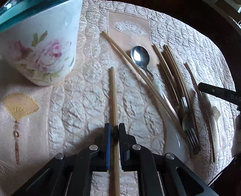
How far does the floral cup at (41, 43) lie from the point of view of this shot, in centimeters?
approx. 6.6 centimeters
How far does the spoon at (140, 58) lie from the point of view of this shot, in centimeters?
approx. 18.1 centimeters
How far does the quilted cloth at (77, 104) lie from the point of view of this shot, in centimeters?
approx. 13.0 centimeters
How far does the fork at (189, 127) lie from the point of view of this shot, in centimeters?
approx. 14.9 centimeters
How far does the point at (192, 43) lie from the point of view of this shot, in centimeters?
approx. 24.4 centimeters
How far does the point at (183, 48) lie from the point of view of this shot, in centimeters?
approx. 23.9 centimeters
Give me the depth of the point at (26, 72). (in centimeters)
approx. 8.8 centimeters
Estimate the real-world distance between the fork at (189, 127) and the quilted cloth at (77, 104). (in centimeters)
approx. 17.3 centimeters
